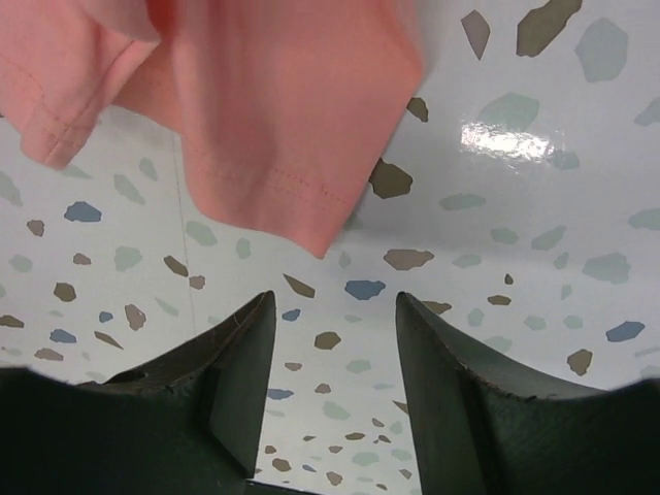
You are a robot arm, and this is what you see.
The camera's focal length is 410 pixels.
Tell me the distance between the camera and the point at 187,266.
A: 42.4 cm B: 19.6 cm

B

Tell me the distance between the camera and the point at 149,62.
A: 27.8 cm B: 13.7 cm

B

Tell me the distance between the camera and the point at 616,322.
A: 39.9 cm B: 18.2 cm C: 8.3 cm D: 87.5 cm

B

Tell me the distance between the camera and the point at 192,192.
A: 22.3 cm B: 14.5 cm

B

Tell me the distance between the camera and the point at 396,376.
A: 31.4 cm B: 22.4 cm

B

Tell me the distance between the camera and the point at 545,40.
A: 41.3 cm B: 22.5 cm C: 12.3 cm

C

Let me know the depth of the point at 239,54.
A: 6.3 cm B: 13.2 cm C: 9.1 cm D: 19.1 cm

B

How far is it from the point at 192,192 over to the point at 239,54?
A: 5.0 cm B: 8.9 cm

A

